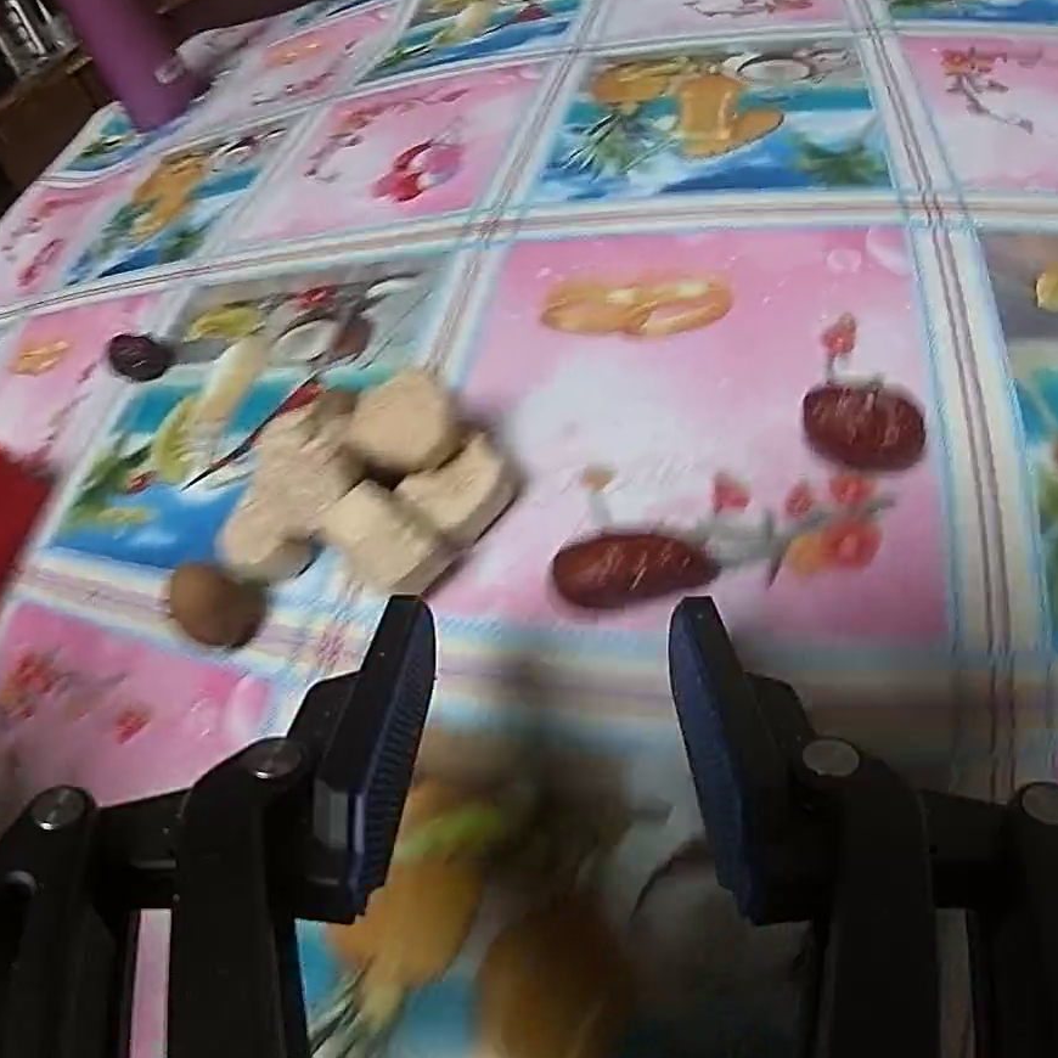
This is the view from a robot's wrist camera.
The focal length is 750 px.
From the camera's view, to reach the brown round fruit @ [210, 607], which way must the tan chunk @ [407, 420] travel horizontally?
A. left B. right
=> A
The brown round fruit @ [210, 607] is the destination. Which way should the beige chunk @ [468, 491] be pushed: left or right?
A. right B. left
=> B
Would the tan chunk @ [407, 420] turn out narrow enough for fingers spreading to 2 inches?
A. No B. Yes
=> B
